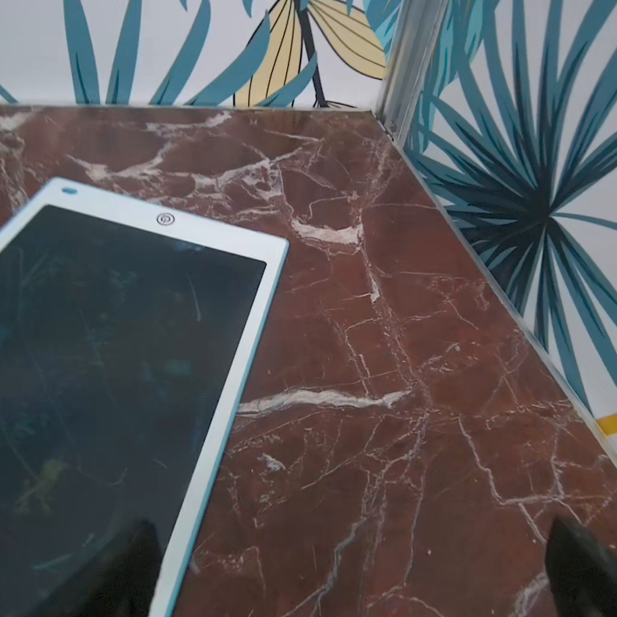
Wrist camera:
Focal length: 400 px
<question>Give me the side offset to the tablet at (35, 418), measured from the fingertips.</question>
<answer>left: 170 millimetres</answer>
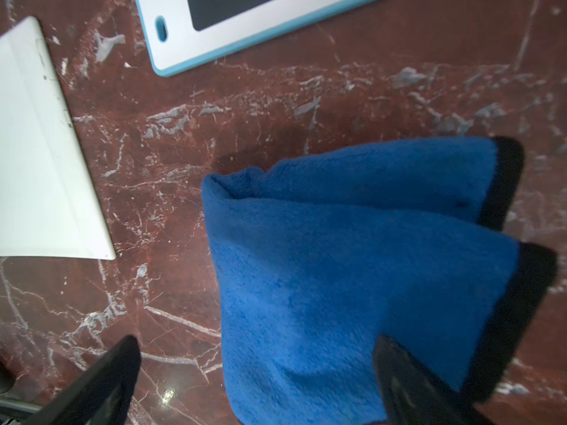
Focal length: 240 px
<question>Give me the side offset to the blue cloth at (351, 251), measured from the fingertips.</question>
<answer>right: 38 millimetres</answer>
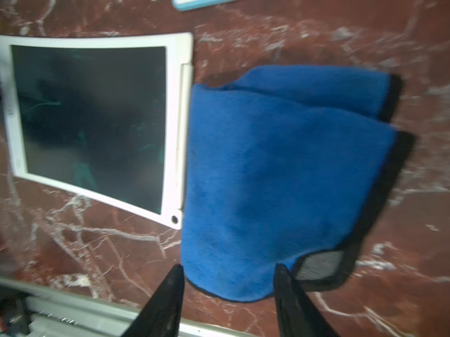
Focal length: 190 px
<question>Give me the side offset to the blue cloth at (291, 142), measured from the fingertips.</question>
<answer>right: 37 millimetres</answer>
